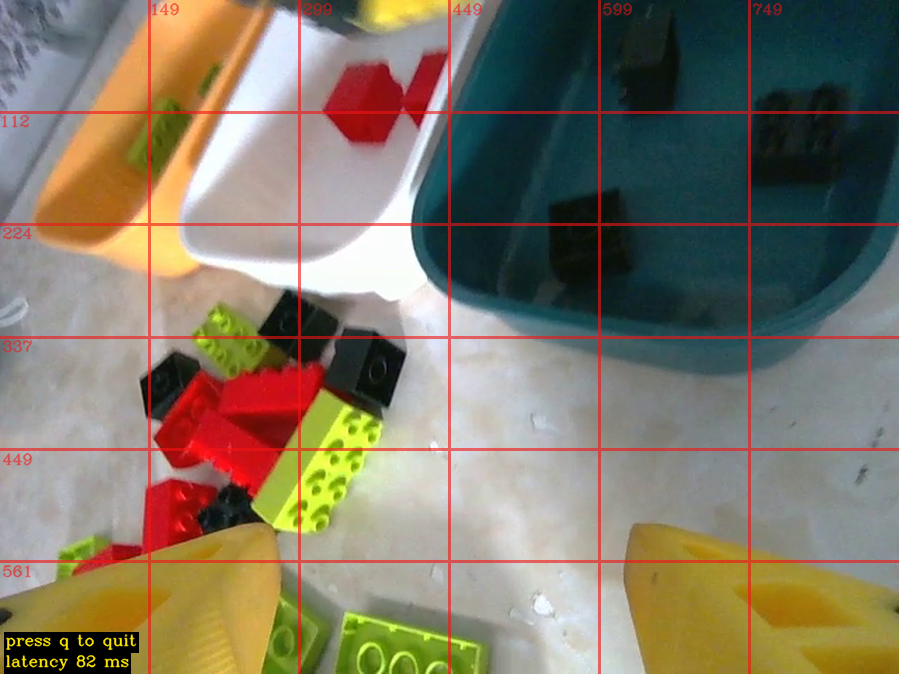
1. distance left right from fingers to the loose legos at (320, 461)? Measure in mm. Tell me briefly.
Roughly 59 mm left for the loose legos at (320, 461).
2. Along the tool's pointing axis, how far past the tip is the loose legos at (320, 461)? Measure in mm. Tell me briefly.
135 mm from the fingertips.
